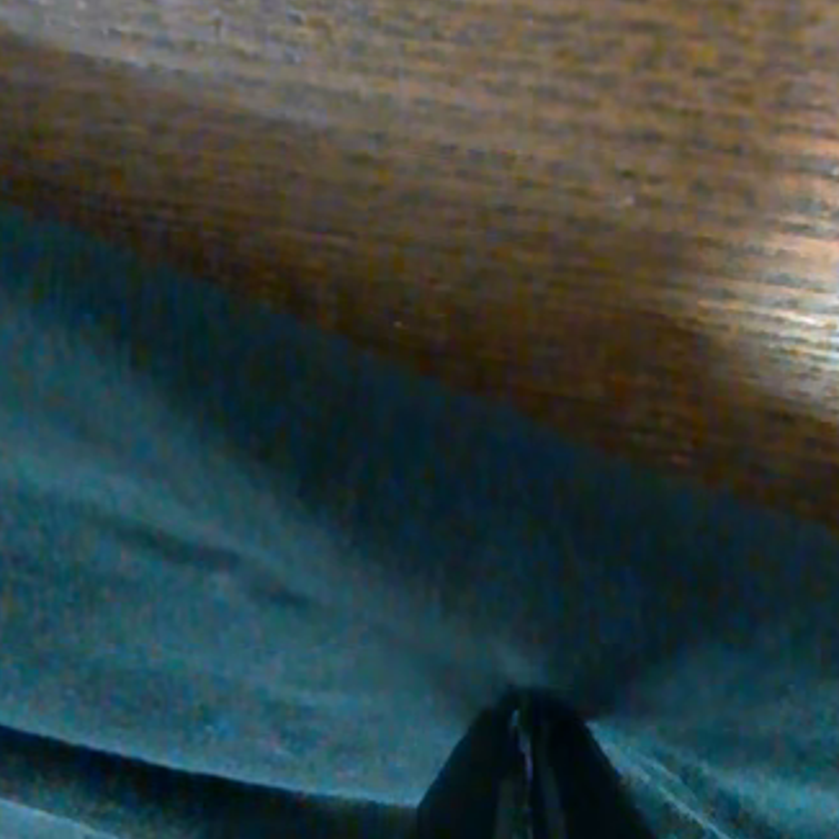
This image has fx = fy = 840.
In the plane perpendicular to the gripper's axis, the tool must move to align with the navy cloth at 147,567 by 5 centimeters left and 2 centimeters up.
